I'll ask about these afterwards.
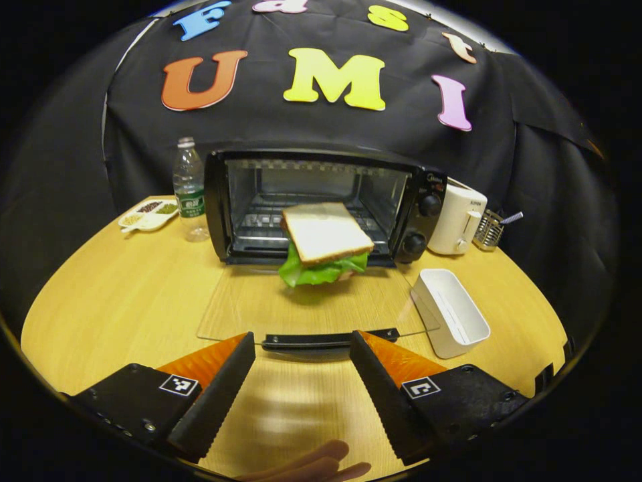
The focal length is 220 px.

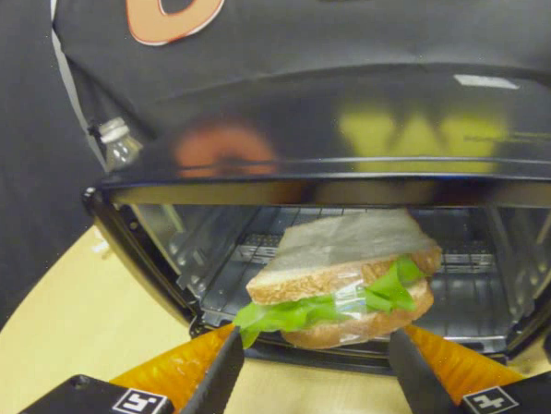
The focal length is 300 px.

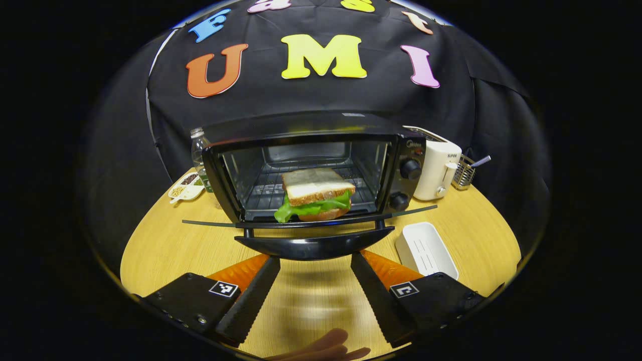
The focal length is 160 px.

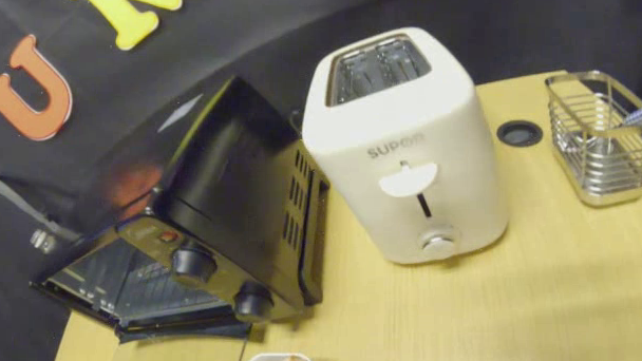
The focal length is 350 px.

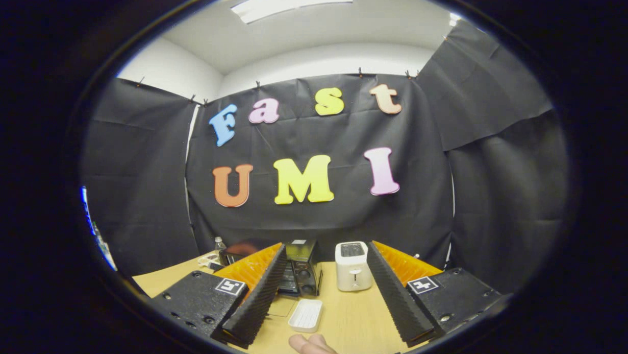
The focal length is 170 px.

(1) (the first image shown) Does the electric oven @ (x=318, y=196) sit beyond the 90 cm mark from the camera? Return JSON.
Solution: {"answer": false}
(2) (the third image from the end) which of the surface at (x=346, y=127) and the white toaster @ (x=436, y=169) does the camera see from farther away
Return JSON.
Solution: {"answer": "white toaster @ (x=436, y=169)"}
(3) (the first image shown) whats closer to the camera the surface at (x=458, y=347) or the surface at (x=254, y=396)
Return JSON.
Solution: {"answer": "surface at (x=254, y=396)"}
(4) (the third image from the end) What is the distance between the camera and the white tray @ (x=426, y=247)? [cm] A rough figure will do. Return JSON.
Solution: {"answer_cm": 21}
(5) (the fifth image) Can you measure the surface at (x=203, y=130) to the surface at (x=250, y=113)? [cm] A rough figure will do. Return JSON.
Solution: {"answer_cm": 49}
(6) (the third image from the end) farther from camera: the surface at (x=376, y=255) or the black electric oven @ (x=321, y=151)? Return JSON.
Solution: {"answer": "black electric oven @ (x=321, y=151)"}
